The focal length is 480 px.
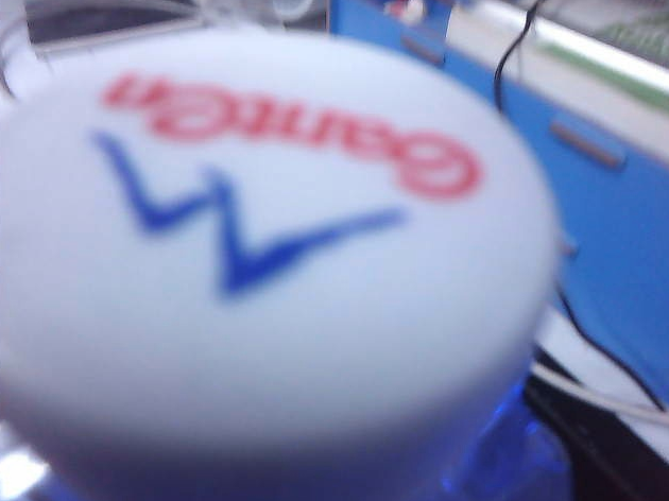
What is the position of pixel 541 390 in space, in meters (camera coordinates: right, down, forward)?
(0.099, 0.067, 0.232)

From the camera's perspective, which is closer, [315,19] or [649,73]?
[649,73]

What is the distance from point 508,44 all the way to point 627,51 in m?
0.06

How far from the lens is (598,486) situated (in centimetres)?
20.2

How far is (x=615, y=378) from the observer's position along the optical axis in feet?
0.83

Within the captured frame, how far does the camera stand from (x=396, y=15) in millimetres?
335

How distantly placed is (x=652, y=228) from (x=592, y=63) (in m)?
0.10

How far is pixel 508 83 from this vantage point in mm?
271

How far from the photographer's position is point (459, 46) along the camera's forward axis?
296 millimetres

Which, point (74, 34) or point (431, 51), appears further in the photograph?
point (74, 34)

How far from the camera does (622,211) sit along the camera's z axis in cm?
23.7

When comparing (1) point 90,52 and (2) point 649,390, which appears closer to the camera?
(2) point 649,390

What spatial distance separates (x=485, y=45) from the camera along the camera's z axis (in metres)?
0.29

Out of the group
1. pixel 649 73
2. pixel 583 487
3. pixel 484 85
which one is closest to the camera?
pixel 583 487

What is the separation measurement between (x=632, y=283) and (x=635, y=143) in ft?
0.24

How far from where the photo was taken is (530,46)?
273 mm

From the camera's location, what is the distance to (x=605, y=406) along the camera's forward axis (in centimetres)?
22.6

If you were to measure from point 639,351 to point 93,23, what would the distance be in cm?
57.0

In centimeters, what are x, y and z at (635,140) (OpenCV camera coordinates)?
(14.0, -5.1, 22.4)

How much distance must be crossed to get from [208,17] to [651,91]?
1.440 feet

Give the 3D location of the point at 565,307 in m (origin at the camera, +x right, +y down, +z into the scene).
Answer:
(0.138, 0.034, 0.289)

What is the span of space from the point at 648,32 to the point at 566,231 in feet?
0.45

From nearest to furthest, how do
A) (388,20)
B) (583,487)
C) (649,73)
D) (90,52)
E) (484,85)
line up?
(583,487) → (649,73) → (484,85) → (388,20) → (90,52)
